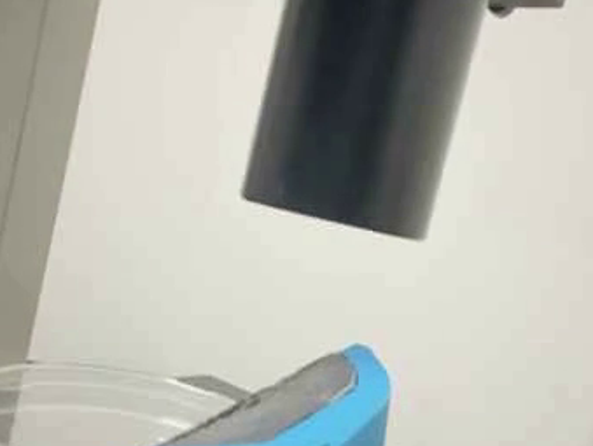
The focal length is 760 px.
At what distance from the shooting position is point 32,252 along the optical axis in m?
0.210

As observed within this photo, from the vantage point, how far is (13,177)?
200mm

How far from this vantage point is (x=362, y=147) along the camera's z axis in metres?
0.129

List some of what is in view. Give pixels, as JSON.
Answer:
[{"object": "clear dish", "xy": [56, 420]}]

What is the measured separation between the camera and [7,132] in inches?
7.71

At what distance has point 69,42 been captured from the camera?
20.3 centimetres

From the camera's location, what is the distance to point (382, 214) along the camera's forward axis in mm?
130

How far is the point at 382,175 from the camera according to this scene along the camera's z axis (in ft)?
0.425

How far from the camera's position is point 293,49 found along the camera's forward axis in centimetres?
13.5
